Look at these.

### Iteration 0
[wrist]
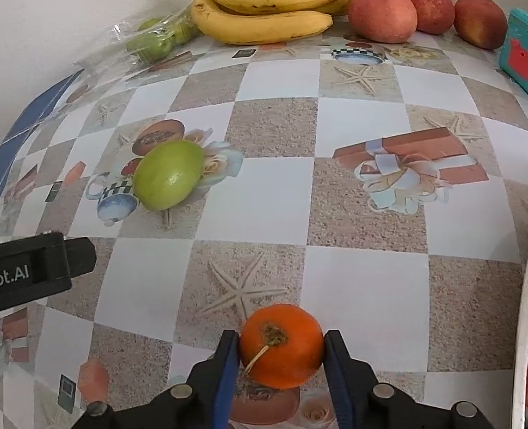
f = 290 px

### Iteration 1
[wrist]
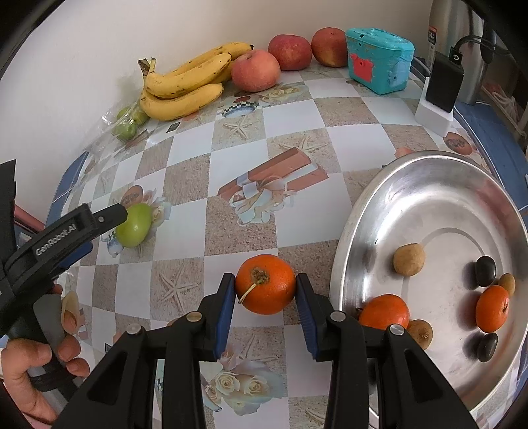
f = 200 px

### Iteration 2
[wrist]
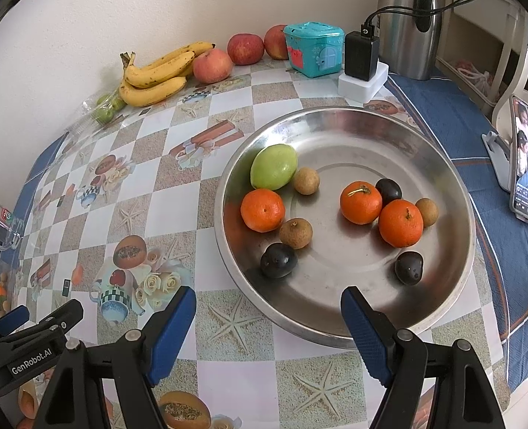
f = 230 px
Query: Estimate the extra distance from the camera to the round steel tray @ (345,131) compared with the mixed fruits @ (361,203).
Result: The round steel tray @ (345,131) sits 6.4cm further back.
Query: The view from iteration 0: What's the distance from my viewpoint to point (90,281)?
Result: About 17.0cm.
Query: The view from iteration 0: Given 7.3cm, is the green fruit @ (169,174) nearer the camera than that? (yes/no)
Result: no
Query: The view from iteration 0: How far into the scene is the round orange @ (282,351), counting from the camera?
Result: It's about 9.7cm away.
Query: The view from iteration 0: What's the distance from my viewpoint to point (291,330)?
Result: Maybe 10.2cm.
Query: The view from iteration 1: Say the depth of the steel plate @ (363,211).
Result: The camera is 12.0cm from the steel plate @ (363,211).
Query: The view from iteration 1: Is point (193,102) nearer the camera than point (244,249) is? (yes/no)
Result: no
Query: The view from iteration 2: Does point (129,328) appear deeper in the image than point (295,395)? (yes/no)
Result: yes
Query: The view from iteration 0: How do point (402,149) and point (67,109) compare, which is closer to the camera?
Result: Point (402,149) is closer.
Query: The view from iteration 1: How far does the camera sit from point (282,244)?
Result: Somewhere near 16.0cm.
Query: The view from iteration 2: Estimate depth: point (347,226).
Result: Approximately 19.0cm.
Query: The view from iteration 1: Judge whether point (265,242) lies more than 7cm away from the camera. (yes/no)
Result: yes
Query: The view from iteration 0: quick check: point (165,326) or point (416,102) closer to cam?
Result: Point (165,326) is nearer.
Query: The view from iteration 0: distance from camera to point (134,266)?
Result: Maybe 16.7cm.
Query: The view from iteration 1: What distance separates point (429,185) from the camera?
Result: Somewhere near 13.1cm.
